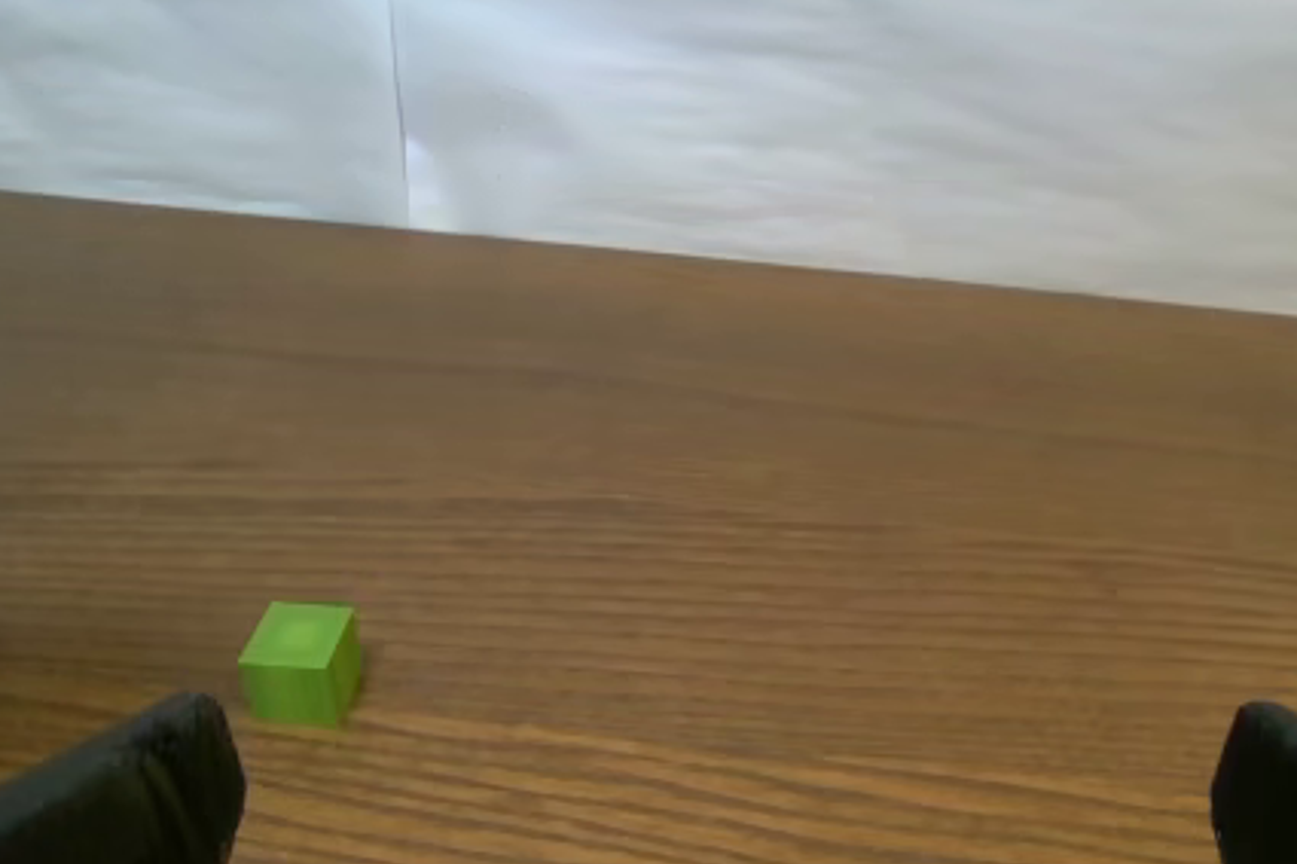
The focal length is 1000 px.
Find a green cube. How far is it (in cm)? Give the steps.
Pixel: (303, 651)
Edges: (239, 660), (358, 666)
Size in the image = sqrt((358 - 239)^2 + (666 - 660)^2) = 119 px
Physical size: about 3.4 cm
Depth = focal length * physical size / size in the image = 1000 * 3.4 / 119 = 28.6 cm
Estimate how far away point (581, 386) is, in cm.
49.4
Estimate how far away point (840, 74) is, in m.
0.572
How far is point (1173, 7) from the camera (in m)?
0.540
